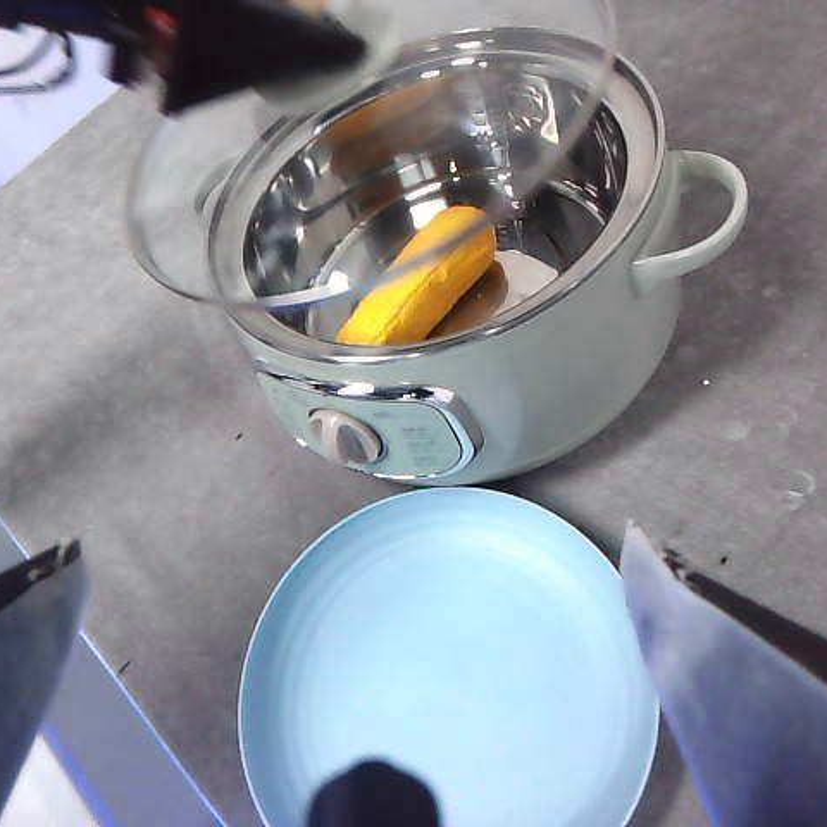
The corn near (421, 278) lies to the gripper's right.
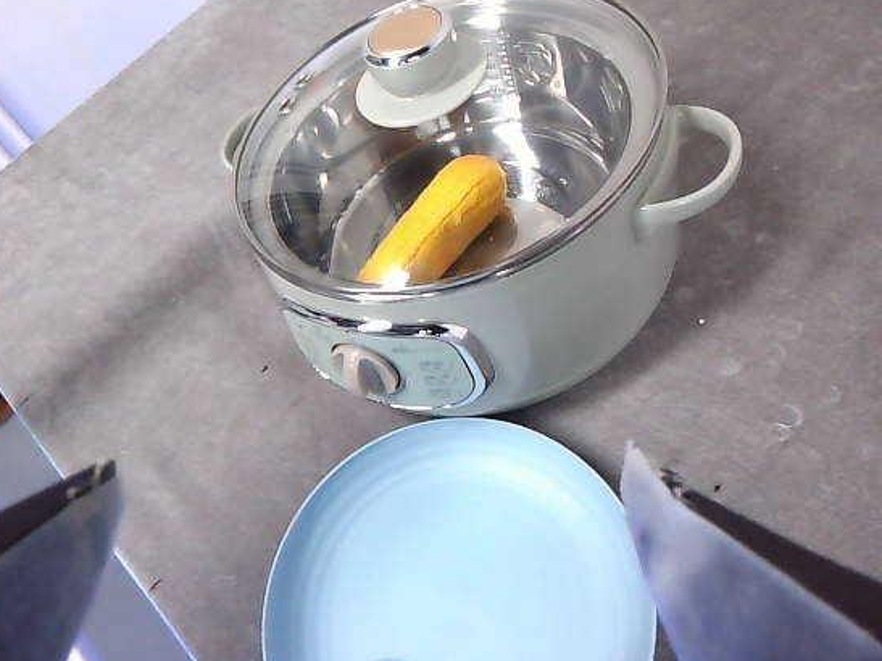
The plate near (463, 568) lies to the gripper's right.
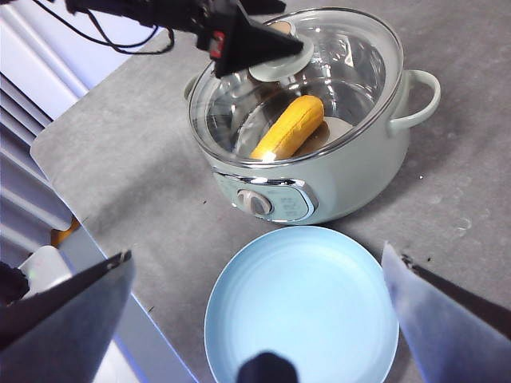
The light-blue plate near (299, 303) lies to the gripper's right.
